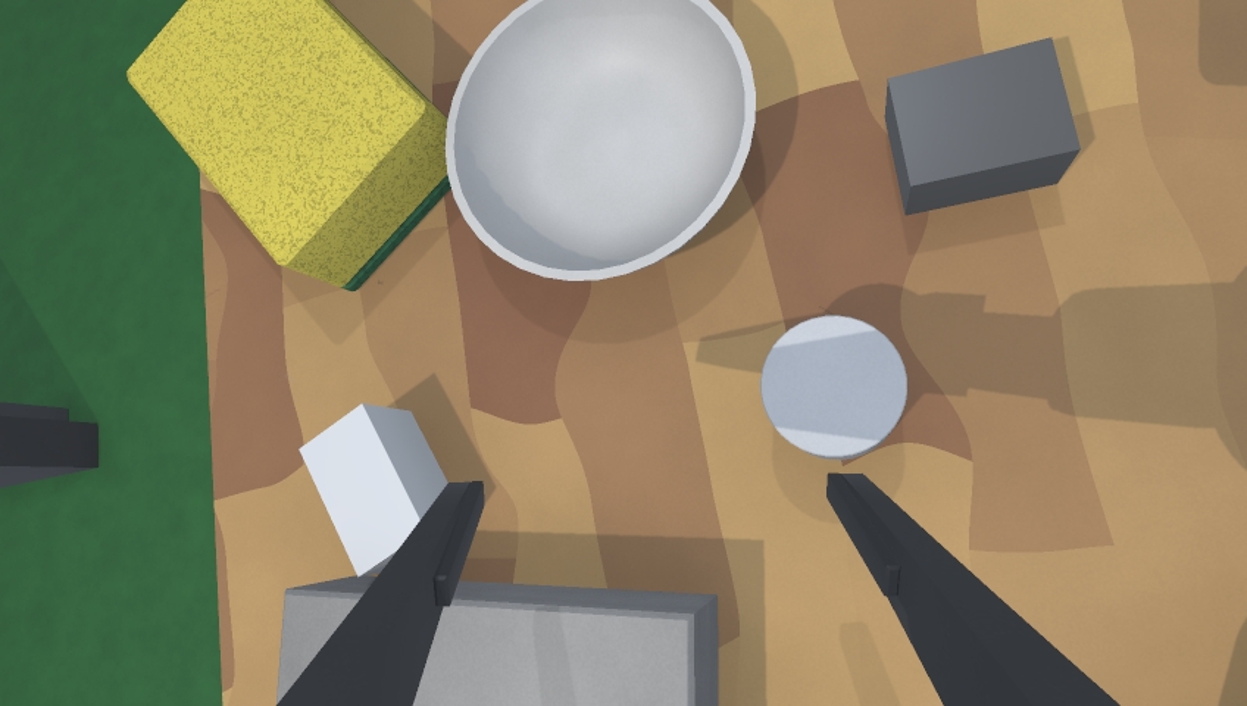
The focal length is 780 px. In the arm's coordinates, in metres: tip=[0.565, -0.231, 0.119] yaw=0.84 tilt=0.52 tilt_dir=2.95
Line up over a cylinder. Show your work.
Cylinder: at (834, 387)
Spot straight below the gripper: (719, 485)
Gap right in the picture ≈ 0.035 m
Gap up in the picture ≈ 0.024 m
Picture right, in the arm's axes = (cos(yaw), sin(yaw)) = (cos(0.84), sin(0.84)) = (0.667, 0.745)
Picture up, in the arm's axes = (-sin(yaw), cos(yaw)) = (-0.745, 0.667)
Move = gap right × picture right + gap up × picture up = 0.035 × (0.667, 0.745) + 0.024 × (-0.745, 0.667) = (0.005, 0.042) m
Goal = tip + move = (0.565, -0.231) + (0.005, 0.042) = (0.570, -0.189) m
Distance to move = √(0.005² + 0.042²) = 0.042 m
Lined up before the move (within 0.02 m)? 0.042 ≥ 0.02, so no
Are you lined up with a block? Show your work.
Block: at (536, 644)
Spot straight below the gripper: (719, 485)
Gap right in the picture ≈ -0.044 m
Gap up in the picture ≈ -0.039 m
Picture right, in the arm's axes = (cos(yaw), sin(yaw)) = (cos(0.84), sin(0.84)) = (0.667, 0.745)
Picture up, in the arm's axes = (-sin(yaw), cos(yaw)) = (-0.745, 0.667)
Move = gap right × picture right + gap up × picture up = -0.044 × (0.667, 0.745) + (-0.039) × (-0.745, 0.667) = (0.000, -0.059) m
Goal = tip + move = (0.565, -0.231) + (0.000, -0.059) = (0.565, -0.290) m
Distance to move = √(0.000² + (-0.059)²) = 0.059 m
Lined up (within 0.02 m)? 0.059 ≥ 0.02, so no
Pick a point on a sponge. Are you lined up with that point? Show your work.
Sponge: at (299, 130)
Spot straight below the gripper: (719, 485)
Gap right in the picture ≈ -0.123 m
Gap up in the picture ≈ 0.115 m
Picture right, in the arm's axes = (cos(yaw), sin(yaw)) = (cos(0.84), sin(0.84)) = (0.667, 0.745)
Picture up, in the arm's axes = (-sin(yaw), cos(yaw)) = (-0.745, 0.667)
Move = gap right × picture right + gap up × picture up = -0.123 × (0.667, 0.745) + 0.115 × (-0.745, 0.667) = (-0.168, -0.015) m
Goal = tip + move = (0.565, -0.231) + (-0.168, -0.015) = (0.397, -0.246) m
Distance to move = √((-0.168)² + (-0.015)²) = 0.169 m
Lined up (within 0.02 m)? 0.169 ≥ 0.02, so no
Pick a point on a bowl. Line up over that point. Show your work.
Bowl: at (599, 133)
Spot straight below the gripper: (719, 485)
Gap right in the picture ≈ -0.034 m
Gap up in the picture ≈ 0.116 m
Picture right, in the arm's axes = (cos(yaw), sin(yaw)) = (cos(0.84), sin(0.84)) = (0.667, 0.745)
Picture up, in the arm's axes = (-sin(yaw), cos(yaw)) = (-0.745, 0.667)
Move = gap right × picture right + gap up × picture up = -0.034 × (0.667, 0.745) + 0.116 × (-0.745, 0.667) = (-0.109, 0.052) m
Goal = tip + move = (0.565, -0.231) + (-0.109, 0.052) = (0.456, -0.179) m
Distance to move = √((-0.109)² + 0.052²) = 0.121 m
Lined up before the move (within 0.02 m)? 0.121 ≥ 0.02, so no
